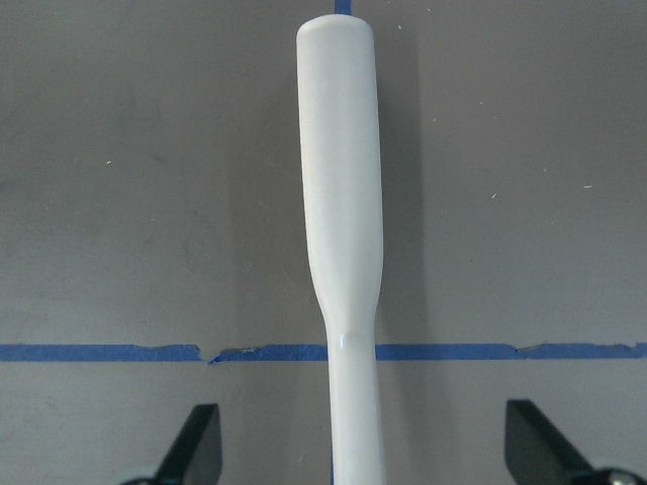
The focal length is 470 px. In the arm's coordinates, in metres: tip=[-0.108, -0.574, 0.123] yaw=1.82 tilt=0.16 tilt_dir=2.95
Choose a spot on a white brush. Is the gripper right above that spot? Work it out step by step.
White brush: at (344, 201)
Going straight down, the gripper lands at: (342, 370)
Offset right in the picture ≈ 0.002 m
Offset up in the picture ≈ 0.082 m
Picture right, in the arm's axes = (cos(yaw), sin(yaw)) = (cos(1.82), sin(1.82)) = (-0.247, 0.969)
Picture up, in the arm's axes = (-sin(yaw), cos(yaw)) = (-0.969, -0.247)
Move = offset right * picture right + offset up * picture up = 0.002 * (-0.247, 0.969) + 0.082 * (-0.969, -0.247) = (-0.080, -0.018) m
Goal = tip + move = (-0.108, -0.574) + (-0.080, -0.018) = (-0.188, -0.592) m
Distance to move = sqrt((-0.080)^2 + (-0.018)^2) = 0.082 m
Lined up (within 0.02 m)? 0.082 >= 0.02, so no
